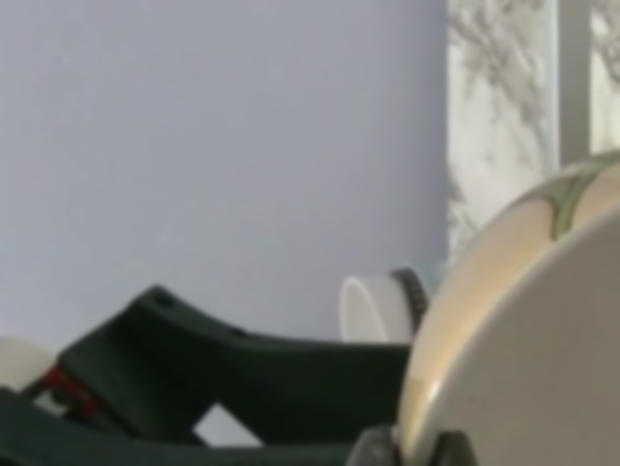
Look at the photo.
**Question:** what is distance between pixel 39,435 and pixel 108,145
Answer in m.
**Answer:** 0.413m.

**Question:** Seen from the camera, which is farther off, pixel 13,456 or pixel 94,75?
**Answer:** Pixel 94,75.

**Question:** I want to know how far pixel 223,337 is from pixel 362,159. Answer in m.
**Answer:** 0.363m.

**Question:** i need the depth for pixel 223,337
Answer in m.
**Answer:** 0.313m.

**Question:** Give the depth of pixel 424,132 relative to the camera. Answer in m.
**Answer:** 0.652m.

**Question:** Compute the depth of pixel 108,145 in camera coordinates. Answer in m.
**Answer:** 0.627m.

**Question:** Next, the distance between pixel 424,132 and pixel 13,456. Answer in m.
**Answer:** 0.476m.

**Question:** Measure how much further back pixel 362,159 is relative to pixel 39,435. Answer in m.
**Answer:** 0.420m.

